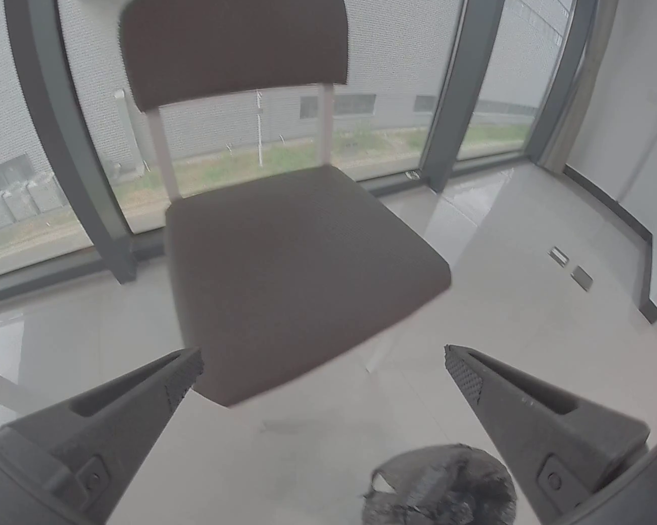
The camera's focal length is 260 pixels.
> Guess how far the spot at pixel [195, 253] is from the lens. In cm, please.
Somewhere near 34.0 cm.
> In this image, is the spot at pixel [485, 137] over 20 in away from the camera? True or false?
true
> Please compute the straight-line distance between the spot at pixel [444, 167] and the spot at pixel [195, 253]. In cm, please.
About 127.5 cm.
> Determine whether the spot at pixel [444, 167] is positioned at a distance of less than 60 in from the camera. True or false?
true
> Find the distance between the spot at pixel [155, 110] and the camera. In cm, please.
It's roughly 31.8 cm from the lens.
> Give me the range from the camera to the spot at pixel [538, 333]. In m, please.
About 0.823 m from the camera.
